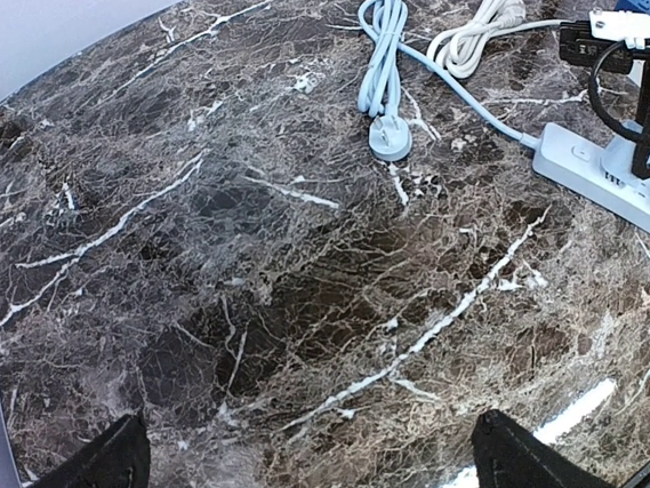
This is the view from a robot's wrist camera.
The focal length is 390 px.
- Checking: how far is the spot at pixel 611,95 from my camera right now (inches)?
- about 13.5 in
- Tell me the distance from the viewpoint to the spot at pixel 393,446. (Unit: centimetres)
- about 24.6 cm
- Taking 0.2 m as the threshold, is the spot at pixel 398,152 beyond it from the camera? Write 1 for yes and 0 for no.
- 1
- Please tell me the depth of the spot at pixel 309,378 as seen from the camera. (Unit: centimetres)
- about 26.7 cm
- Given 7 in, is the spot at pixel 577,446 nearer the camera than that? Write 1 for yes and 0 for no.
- 0
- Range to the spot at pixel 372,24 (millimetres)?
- about 371 mm
